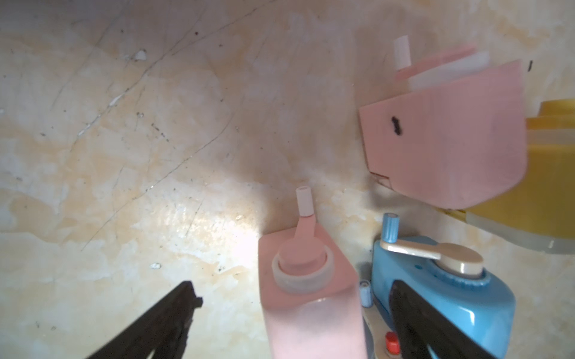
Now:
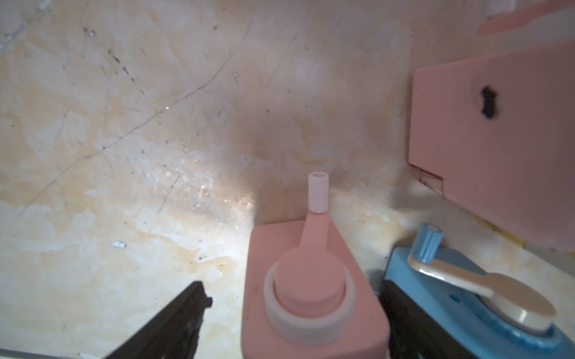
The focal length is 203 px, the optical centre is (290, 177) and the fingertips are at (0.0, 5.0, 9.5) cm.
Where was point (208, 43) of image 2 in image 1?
[217, 110]
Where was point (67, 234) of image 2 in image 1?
[116, 262]
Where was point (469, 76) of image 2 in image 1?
[385, 111]
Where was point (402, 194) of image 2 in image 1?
[371, 196]
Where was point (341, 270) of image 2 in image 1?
[323, 247]
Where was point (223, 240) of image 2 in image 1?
[237, 251]
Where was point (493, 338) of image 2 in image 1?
[445, 287]
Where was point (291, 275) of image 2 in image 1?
[289, 251]
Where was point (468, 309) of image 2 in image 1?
[428, 272]
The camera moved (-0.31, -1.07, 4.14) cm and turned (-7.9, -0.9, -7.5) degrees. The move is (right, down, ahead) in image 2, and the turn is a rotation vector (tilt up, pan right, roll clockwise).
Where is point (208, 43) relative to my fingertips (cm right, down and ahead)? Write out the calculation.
Same point in image 1: (217, 110)
Lens distortion: small
Without the rotation = (217, 110) rotated by (7.9, 0.9, 7.5) degrees = (228, 68)
Shift in y = 68 − 43 = 25 px
Pixels from centre = 68 − 177 = -109 px
Depth = (focal length × move down − pixels from centre × move ahead) / shift = (203 × (-1.07) − (-109) × 4.14) / 25 = (-217.21 − (-451.26)) / 25 = 234.05 / 25 = 9.4 cm
Right of the camera ≈ -3.8 cm
Down from the camera ≈ -5.8 cm
From the fingertips = (right, down, depth) − fingertips = (-3.8, -5.8, 9.4) − (0.0, 5.0, 9.5) = (-3.8, -10.8, -0.1) cm
If I closed now, would that point be between the fingertips? no
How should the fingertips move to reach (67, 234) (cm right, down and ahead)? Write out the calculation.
Same point in image 1: (116, 262)
Lens distortion: small
Without the rotation = (116, 262) rotated by (7.9, 0.9, 7.5) degrees = (121, 208)
Shift in x = 121 − 67 = 54 px
Pixels from centre = 121 − 290 = -169 px
Depth = (focal length × move right − pixels from centre × move ahead) / shift = (203 × (-0.31) − (-169) × 4.14) / 54 = (-62.93 − (-699.66)) / 54 = 636.73 / 54 = 11.8 cm
Right of the camera ≈ -13.1 cm
Down from the camera ≈ 3.1 cm
From the fingertips = (right, down, depth) − fingertips = (-13.1, 3.1, 11.8) − (0.0, 5.0, 9.5) = (-13.1, -1.9, 2.3) cm
If I closed now, would that point be between the fingertips? no
